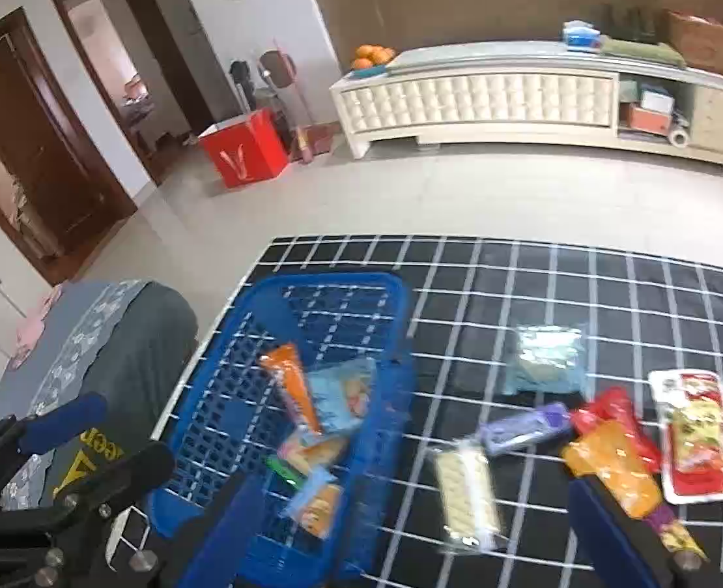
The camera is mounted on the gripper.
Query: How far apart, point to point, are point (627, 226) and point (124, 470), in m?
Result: 1.330 metres
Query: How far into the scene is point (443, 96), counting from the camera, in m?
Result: 1.448 metres
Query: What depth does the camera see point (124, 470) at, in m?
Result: 0.113 metres
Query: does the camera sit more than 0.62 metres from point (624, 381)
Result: nope
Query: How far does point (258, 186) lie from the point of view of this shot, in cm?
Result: 200.8 centimetres
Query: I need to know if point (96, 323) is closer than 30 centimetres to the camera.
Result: nope
